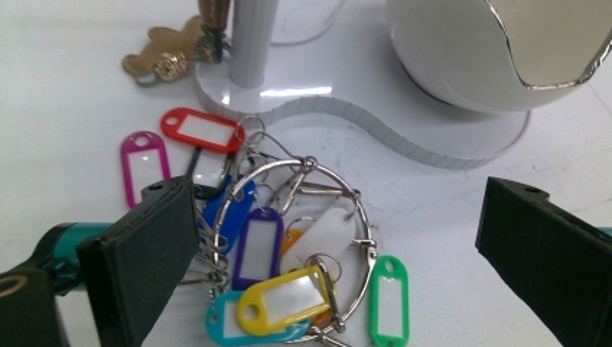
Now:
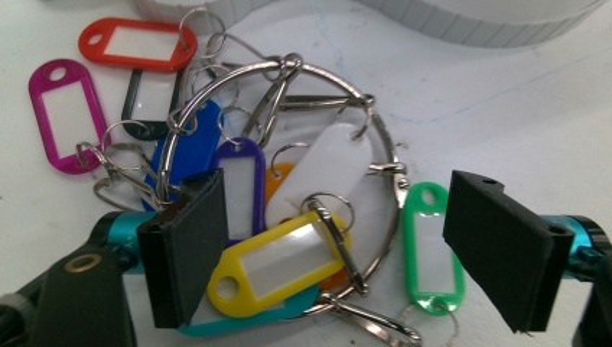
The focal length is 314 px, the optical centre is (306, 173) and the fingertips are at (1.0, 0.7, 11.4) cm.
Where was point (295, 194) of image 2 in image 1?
[302, 253]
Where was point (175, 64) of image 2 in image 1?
[228, 149]
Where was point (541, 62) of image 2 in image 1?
[469, 182]
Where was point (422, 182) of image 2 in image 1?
[385, 255]
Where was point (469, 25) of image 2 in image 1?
[425, 152]
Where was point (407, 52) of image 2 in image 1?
[384, 163]
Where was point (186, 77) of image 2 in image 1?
[235, 160]
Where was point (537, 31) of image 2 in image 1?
[467, 162]
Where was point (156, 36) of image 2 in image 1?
[215, 126]
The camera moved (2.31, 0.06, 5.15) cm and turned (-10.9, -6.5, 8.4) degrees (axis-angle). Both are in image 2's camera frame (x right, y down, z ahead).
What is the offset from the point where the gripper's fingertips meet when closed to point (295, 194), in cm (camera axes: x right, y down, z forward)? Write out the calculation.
Same point in image 1: (302, 253)
Lens distortion: small
With the camera's turn undone = (302, 253) rotated by (10.9, 6.5, -8.4) degrees = (344, 189)
Disparity in x = 344 - 295 = 49 px
Pixels from centre = 344 - 306 = 38 px
Depth = (focal length × move right - pixels from centre × move ahead) / disparity = (314 × 2.31 - 38 × 5.15) / 49 = (725.34 - 195.7) / 49 = 529.64 / 49 = 10.8 cm
Right of the camera = (x - centre x) × depth / focal length = (295 - 306) × 10.8 / 314 = -0.4 cm
Down from the camera = (y - centre y) × depth / focal length = (194 - 173) × 10.8 / 314 = 0.7 cm
From the fingertips = (right, down, depth) - fingertips = (-0.4, 0.7, 10.8) - (1.0, 0.7, 11.4) = (-1.4, 0.0, -0.6) cm
If I closed now, would that point be between the fingertips? yes
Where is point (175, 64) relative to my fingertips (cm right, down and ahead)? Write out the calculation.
Same point in image 1: (228, 149)
Lens distortion: small
With the camera's turn undone = (228, 149) rotated by (10.9, 6.5, -8.4) degrees = (256, 98)
Disparity in x = 256 - 175 = 81 px
Pixels from centre = 256 - 306 = -50 px
Depth = (focal length × move right - pixels from centre × move ahead) / disparity = (314 × 2.31 - (-50) × 5.15) / 81 = (725.34 - (-257.5)) / 81 = 982.84 / 81 = 12.1 cm
Right of the camera = (x - centre x) × depth / focal length = (175 - 306) × 12.1 / 314 = -5.0 cm
Down from the camera = (y - centre y) × depth / focal length = (64 - 173) × 12.1 / 314 = -4.2 cm
From the fingertips = (right, down, depth) - fingertips = (-5.0, -4.2, 12.1) - (1.0, 0.7, 11.4) = (-6.0, -4.9, 0.7) cm
If I closed now, would that point be between the fingertips? no
